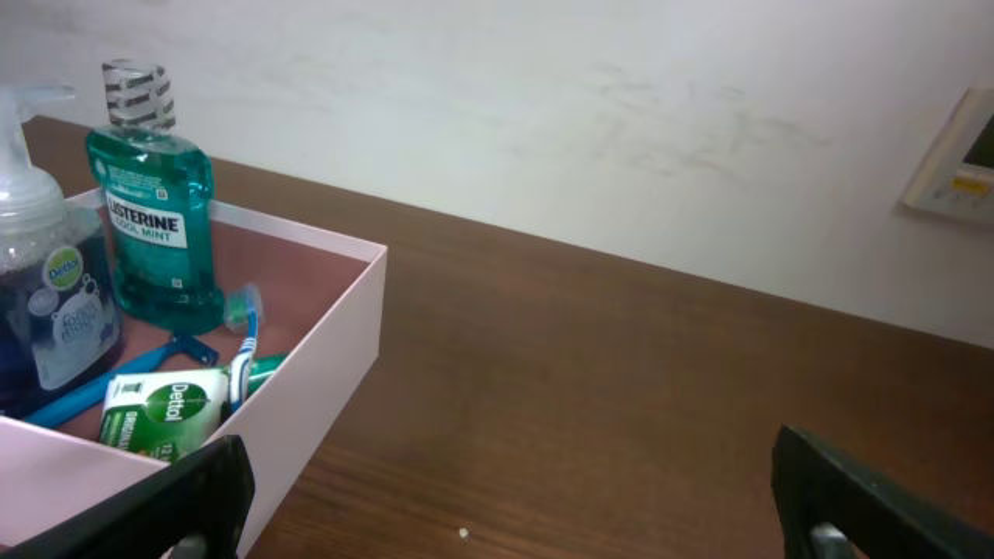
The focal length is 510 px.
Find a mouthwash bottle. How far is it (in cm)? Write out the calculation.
Location: (148, 210)
Edge pixels: (128, 62), (186, 334)
Apparent size = sqrt((186 - 128)^2 + (334 - 62)^2) = 278 px
Actual size: about 17.6 cm
Distance = focal length * actual size / apparent size = 510 * 17.6 / 278 = 32.3 cm
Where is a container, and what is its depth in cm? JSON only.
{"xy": [334, 350], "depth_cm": 28.1}
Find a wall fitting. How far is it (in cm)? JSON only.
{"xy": [955, 156], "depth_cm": 49.8}
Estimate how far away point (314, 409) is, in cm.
27.5
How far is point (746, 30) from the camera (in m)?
0.492
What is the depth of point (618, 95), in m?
0.541
